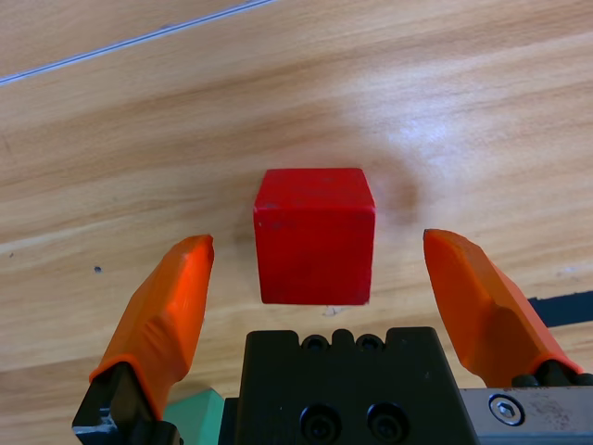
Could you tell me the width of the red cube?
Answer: I'd say 39 mm.
